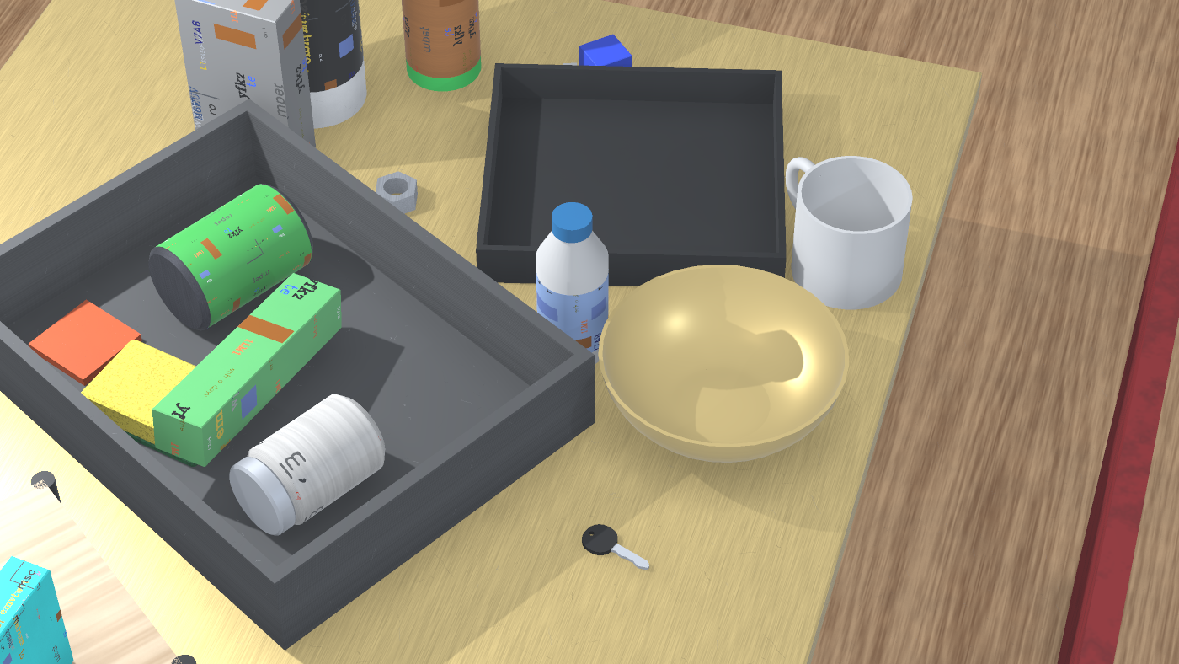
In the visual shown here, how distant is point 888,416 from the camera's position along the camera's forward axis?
2689 mm

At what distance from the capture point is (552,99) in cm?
205.5

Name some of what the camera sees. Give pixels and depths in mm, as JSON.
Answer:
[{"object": "bowl", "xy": [722, 361], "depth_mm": 1839}, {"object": "nut", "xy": [398, 186], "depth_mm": 1972}]

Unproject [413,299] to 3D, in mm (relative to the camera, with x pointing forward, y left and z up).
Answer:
(1888, 138, 26)

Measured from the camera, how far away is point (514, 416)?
1.713 metres

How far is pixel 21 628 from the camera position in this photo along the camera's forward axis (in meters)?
1.379

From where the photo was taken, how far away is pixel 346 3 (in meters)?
1.963

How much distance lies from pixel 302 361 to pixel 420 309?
12.1 centimetres

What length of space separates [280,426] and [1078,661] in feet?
2.075

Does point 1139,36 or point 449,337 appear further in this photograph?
point 1139,36

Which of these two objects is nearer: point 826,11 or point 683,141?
point 683,141

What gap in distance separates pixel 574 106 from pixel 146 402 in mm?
485

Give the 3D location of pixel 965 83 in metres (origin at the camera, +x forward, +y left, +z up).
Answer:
(2.074, -0.325, 0.215)

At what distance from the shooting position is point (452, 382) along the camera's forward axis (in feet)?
5.995

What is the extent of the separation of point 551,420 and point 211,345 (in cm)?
28.8

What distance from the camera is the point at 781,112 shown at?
199.3cm

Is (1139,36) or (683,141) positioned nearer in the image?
(683,141)

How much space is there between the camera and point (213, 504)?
1744 millimetres
